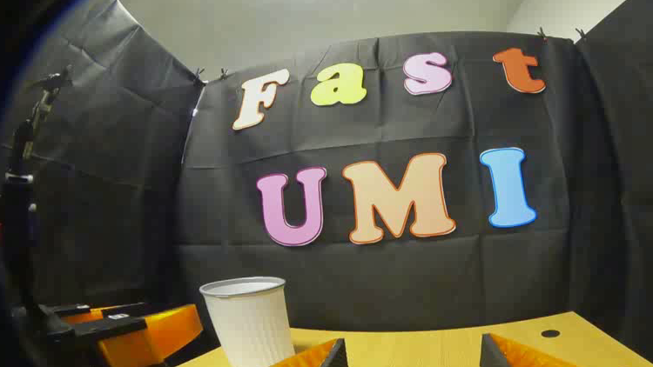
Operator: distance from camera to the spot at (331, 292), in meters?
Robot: about 0.951 m
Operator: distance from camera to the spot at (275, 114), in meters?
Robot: about 1.229 m
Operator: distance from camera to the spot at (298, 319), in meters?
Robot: about 0.977 m
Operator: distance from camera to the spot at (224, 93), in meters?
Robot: about 1.405 m
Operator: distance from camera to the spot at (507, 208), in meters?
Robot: about 0.801 m
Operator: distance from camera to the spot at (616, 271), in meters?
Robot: about 0.573 m
